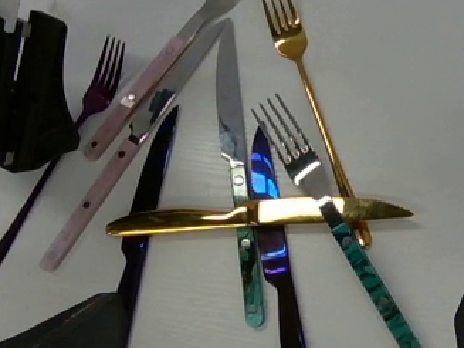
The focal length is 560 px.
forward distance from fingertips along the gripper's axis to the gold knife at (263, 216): 17.9 centimetres
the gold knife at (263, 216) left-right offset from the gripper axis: Left by 1.7 centimetres
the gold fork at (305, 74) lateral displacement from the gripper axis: Right by 1.3 centimetres
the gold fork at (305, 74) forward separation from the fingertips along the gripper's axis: 27.3 centimetres
